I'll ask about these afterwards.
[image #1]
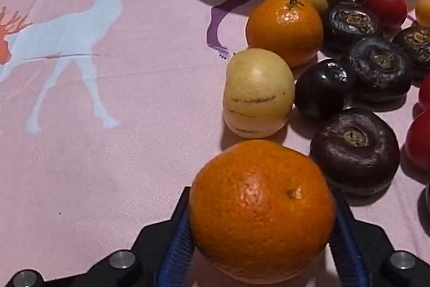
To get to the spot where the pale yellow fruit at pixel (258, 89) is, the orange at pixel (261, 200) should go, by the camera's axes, 1 millimetre left, 34 millimetres up and 58 millimetres forward.
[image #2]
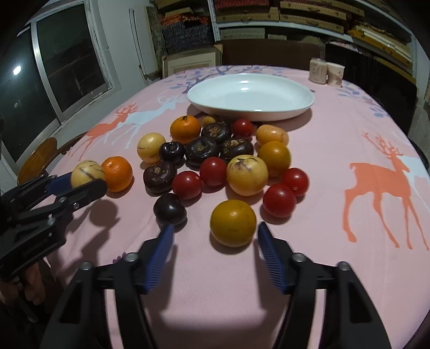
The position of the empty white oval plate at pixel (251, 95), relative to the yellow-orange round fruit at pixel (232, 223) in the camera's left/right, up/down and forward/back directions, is 67 millimetres right, 223 millimetres up and 211 millimetres forward.
